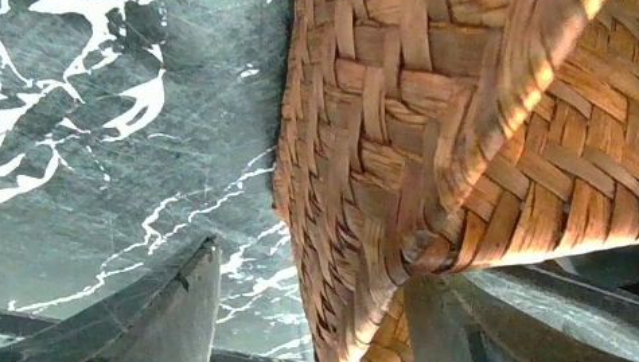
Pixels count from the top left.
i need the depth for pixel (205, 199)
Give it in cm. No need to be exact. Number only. 21
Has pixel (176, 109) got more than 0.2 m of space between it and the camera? nope
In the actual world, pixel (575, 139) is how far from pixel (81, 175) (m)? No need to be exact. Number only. 0.14
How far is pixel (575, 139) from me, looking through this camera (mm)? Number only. 119
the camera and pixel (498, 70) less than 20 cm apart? yep
